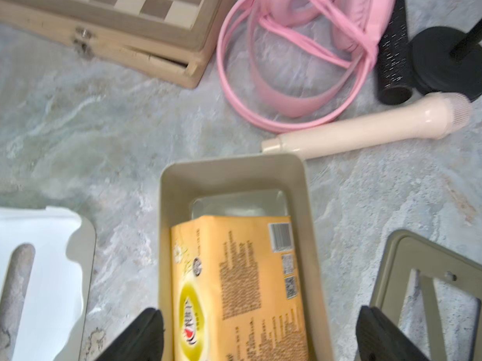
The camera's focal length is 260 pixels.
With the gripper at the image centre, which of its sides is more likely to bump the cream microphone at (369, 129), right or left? right
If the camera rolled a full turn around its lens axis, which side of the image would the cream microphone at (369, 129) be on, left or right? right
